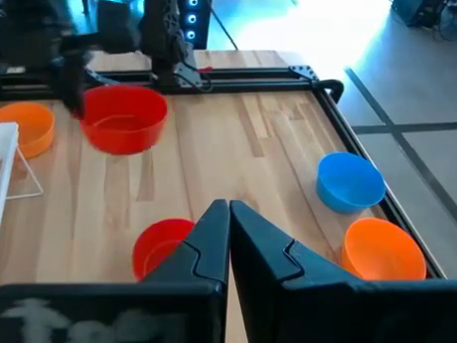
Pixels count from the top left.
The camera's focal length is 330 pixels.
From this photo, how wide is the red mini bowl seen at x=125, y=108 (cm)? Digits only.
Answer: 10.7
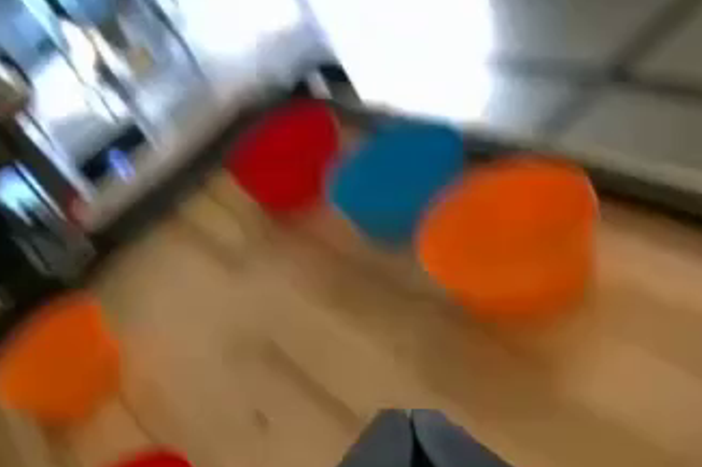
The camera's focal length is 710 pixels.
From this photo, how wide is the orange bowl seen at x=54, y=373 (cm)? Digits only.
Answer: 10.3
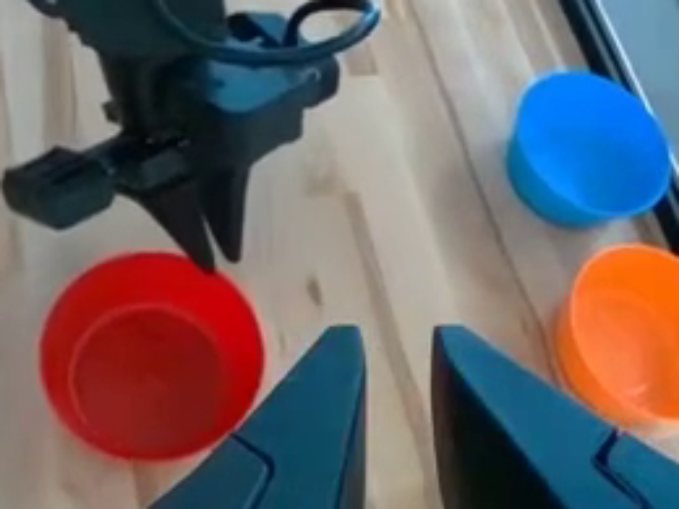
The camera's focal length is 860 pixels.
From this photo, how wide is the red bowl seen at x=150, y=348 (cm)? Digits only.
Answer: 11.9
